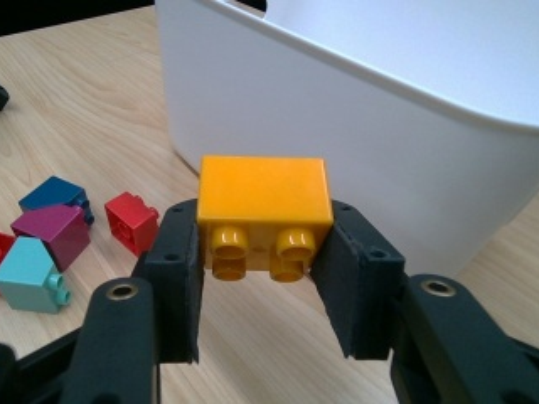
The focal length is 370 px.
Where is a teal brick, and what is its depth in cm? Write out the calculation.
Pixel: (27, 278)
Edge pixels: (10, 249), (47, 312)
Span in the image = √((47 - 10)² + (312 - 249)²) = 73 px
Real span ≈ 4.2 cm
Depth = focal length · real span / span in the image = 370 · 4.2 / 73 = 21.3 cm
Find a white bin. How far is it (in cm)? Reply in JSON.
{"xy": [421, 90], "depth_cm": 12.6}
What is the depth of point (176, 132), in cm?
29.9
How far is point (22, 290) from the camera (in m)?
0.20
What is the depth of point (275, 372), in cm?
20.0
